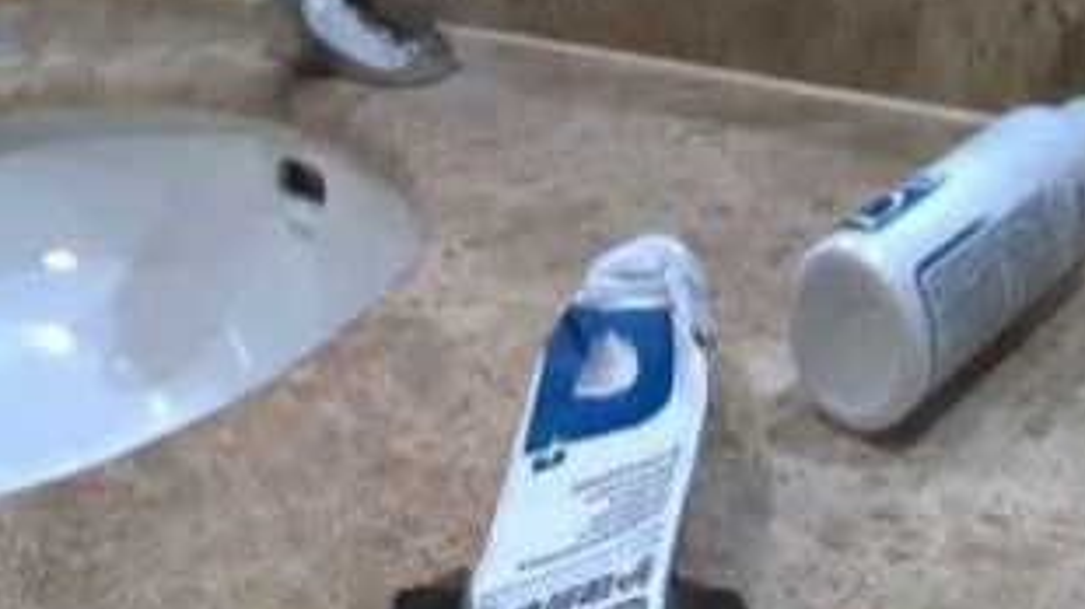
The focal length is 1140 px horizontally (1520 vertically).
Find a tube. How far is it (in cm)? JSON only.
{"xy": [589, 498], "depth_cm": 21.6}
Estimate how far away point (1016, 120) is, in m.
0.324
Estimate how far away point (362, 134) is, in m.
0.554
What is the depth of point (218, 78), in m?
0.668
